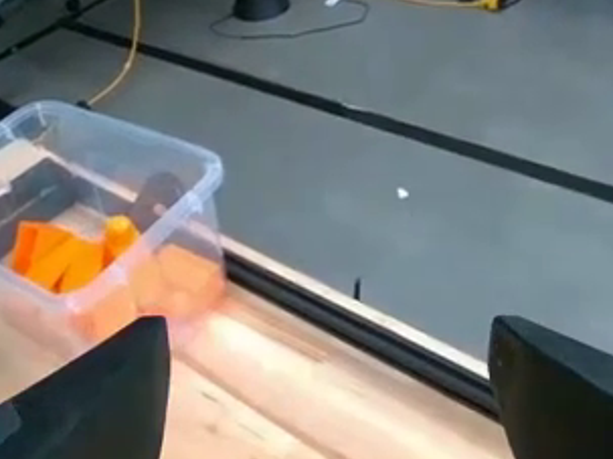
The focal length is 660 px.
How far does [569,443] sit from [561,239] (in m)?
1.940

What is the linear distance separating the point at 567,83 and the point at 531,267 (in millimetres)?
987

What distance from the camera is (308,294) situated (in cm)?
60.8

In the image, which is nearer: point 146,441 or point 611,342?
point 146,441

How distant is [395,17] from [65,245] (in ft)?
8.556

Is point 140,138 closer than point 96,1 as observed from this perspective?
Yes

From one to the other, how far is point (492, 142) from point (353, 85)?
2.050ft

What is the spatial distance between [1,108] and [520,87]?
2.094 metres

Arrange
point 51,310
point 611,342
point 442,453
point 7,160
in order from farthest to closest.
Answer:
point 611,342 > point 7,160 > point 442,453 > point 51,310

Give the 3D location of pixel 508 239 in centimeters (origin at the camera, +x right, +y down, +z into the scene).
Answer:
(57.8, 2.9, 191.7)

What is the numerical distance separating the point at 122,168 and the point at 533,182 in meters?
1.701

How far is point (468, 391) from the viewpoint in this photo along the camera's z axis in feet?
1.707

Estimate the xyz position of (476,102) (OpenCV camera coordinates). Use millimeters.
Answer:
(621, -469, 2450)

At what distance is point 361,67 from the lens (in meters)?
2.705

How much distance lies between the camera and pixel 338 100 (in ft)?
8.333

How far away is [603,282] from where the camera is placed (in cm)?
177.2

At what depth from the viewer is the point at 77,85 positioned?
9.248 ft

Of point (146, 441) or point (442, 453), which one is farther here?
point (442, 453)

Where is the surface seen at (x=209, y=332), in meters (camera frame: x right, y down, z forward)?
(-0.090, 0.095, 0.602)

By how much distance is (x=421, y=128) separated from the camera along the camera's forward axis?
2358mm

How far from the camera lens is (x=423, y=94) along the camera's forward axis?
8.246 ft

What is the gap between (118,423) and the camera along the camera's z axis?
8.0cm

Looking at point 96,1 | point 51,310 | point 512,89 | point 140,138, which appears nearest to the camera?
point 51,310
